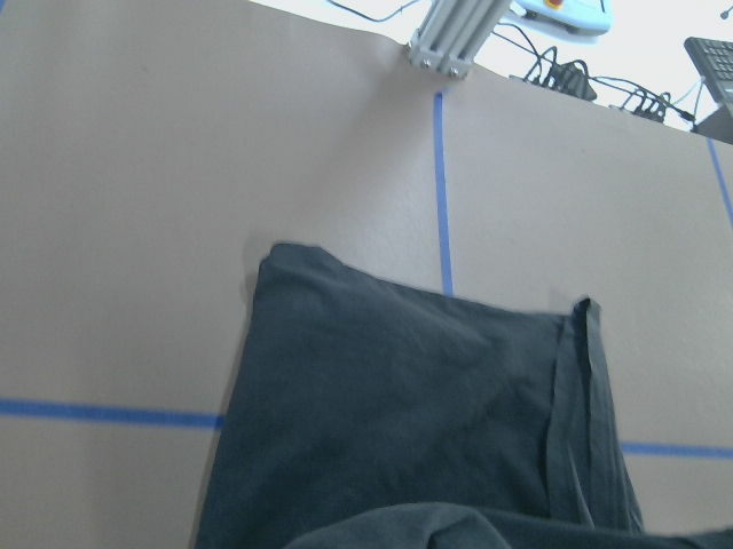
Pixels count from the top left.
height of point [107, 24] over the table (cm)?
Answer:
0.0 cm
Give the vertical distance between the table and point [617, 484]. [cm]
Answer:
2.1 cm
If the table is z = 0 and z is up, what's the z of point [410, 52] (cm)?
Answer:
1.5 cm
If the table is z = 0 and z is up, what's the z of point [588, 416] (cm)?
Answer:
2.1 cm
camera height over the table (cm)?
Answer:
38.6 cm
